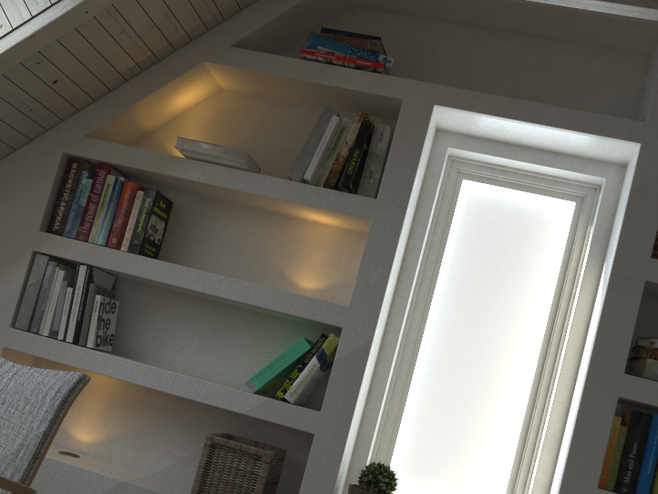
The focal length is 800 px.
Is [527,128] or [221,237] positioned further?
[221,237]

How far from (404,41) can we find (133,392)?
147 cm

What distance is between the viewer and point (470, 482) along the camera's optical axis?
253 centimetres

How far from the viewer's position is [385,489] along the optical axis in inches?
89.4

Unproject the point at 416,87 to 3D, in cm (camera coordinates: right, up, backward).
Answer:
(26, 48, -246)

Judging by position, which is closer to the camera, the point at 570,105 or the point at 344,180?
the point at 344,180

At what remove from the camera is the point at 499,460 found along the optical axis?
99.7 inches

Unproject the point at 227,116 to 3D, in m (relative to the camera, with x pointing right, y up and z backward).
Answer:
(-0.35, 0.44, -2.77)

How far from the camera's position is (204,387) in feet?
7.78

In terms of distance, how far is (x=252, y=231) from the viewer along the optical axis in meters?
2.67

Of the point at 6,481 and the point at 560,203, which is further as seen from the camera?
the point at 560,203

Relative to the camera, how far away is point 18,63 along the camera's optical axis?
7.52ft

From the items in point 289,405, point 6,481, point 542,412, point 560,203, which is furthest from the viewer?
point 560,203

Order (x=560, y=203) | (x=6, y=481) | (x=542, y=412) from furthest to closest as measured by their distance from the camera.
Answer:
(x=560, y=203), (x=542, y=412), (x=6, y=481)

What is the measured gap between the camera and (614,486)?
85.2 inches

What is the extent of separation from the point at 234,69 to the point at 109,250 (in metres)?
0.69

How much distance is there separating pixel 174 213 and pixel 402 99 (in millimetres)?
854

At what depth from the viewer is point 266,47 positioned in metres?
2.72

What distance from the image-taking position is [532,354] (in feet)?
8.49

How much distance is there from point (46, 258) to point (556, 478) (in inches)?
67.0

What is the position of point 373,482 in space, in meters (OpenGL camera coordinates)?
(0.13, -0.68, -2.26)

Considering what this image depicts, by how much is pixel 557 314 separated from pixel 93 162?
158cm

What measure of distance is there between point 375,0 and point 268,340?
1.16 m
